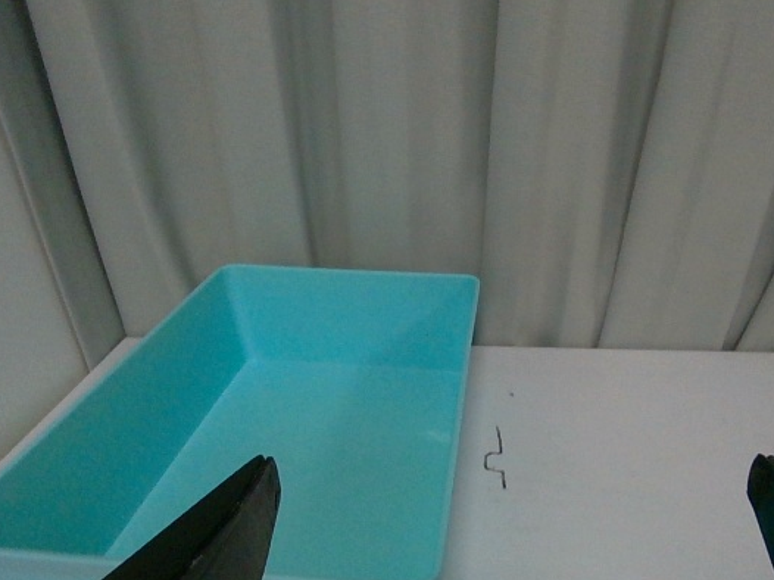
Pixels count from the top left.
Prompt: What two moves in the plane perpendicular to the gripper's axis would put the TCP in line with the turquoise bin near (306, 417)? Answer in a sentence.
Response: You'd move 134 millimeters to the left and 243 millimeters down.

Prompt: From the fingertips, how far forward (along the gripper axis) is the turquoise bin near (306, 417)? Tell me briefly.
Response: 326 millimeters ahead.

